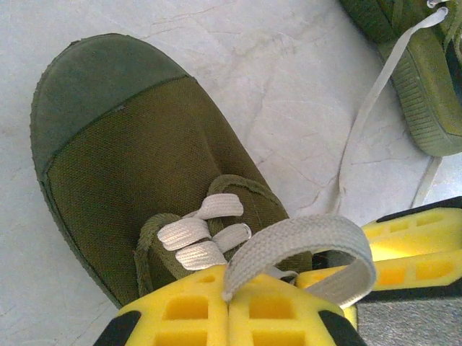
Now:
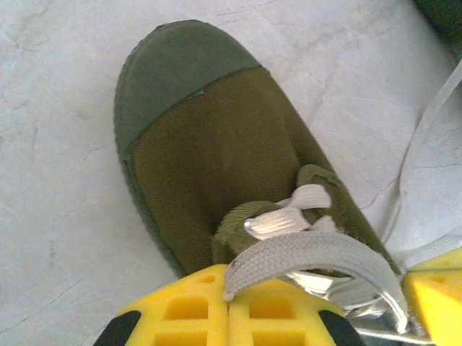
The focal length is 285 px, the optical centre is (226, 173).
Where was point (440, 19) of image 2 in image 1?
[366, 26]
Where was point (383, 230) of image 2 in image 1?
hidden
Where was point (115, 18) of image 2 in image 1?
[39, 28]
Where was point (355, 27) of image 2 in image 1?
[291, 34]
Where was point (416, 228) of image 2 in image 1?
[357, 221]
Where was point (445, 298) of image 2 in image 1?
moved
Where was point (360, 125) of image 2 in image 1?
[300, 127]
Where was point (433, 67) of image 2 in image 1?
[364, 69]
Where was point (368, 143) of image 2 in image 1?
[308, 143]
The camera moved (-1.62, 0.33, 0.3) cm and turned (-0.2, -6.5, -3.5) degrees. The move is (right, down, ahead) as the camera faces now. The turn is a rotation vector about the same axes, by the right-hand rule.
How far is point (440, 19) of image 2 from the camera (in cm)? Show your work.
In image 1: (366, 26)
Lens distortion: small
With the camera's turn undone = (366, 26) rotated by (0.2, 6.5, 3.5) degrees = (419, 25)
Parallax in x = 419 − 440 = -21 px
Pixels from centre = 419 − 226 = 193 px
Depth = (focal length × move right − pixels from centre × move ahead) / parallax = (285 × (-1.62) − 193 × 0.3) / (-21) = (-461.7 − 57.9) / (-21) = -519.6 / (-21) = 24.7 cm
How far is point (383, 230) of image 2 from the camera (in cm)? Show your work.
In image 1: hidden, so can't triangulate
Depth ≈ 20.8 cm
